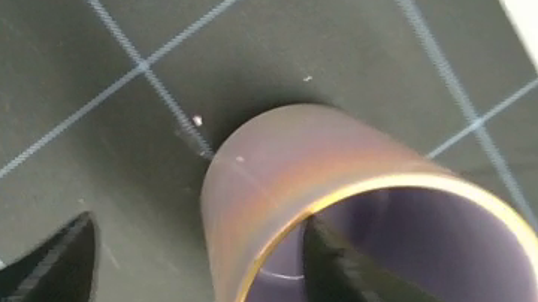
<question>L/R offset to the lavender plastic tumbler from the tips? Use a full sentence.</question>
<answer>The left/right gap between the gripper fingers and the lavender plastic tumbler measures 3.0 cm right.</answer>
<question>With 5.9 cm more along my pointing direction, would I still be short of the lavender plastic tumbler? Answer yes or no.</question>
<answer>no</answer>
